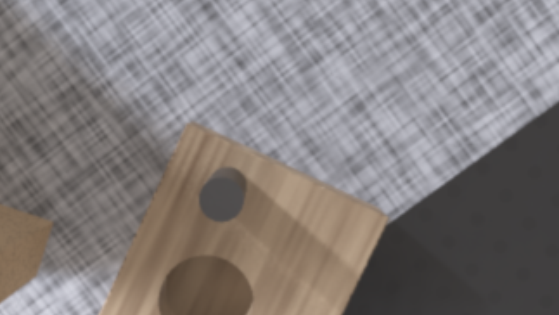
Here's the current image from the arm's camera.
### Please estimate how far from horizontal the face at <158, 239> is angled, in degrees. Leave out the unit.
0

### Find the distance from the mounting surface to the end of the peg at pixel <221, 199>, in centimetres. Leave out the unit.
3.1

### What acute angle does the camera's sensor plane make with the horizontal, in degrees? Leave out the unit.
5

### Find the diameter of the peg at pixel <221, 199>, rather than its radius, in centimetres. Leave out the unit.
1.3

